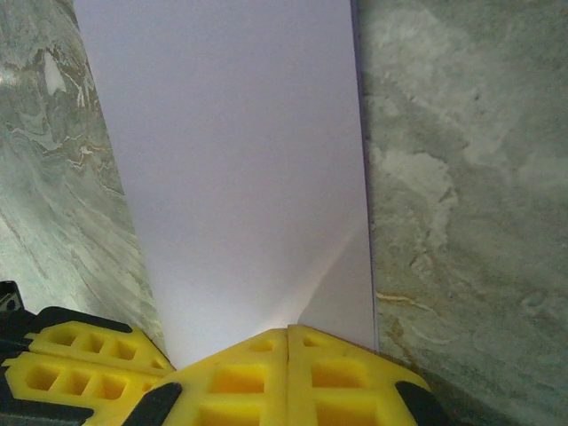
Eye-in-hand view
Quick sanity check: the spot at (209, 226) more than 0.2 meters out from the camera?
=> Nope
